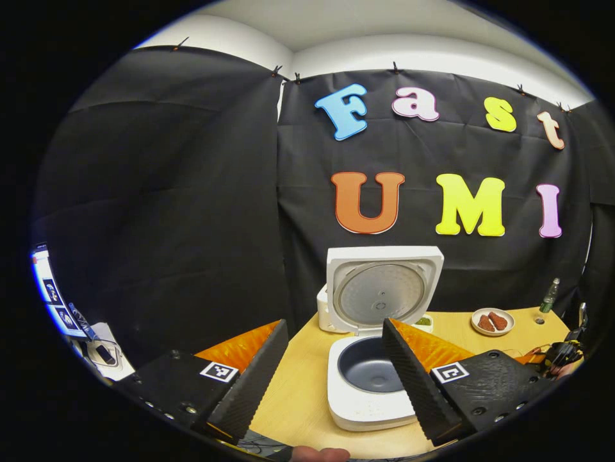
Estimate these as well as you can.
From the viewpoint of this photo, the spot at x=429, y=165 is 0.716 meters away.
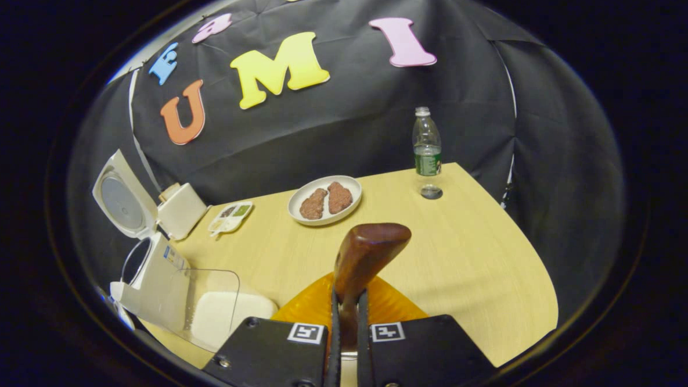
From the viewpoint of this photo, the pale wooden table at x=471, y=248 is 0.245 meters away.
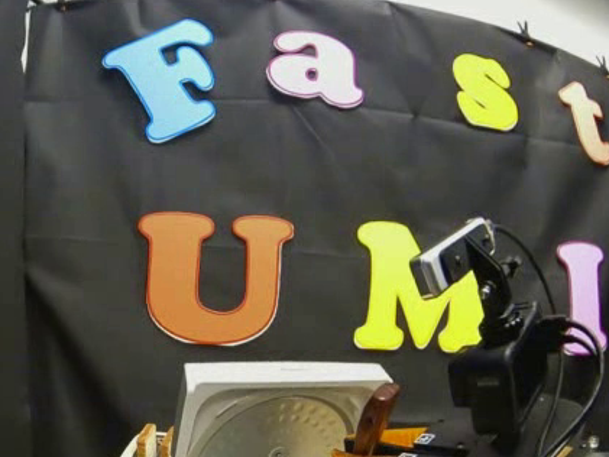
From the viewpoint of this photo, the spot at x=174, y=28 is 1.047 meters away.
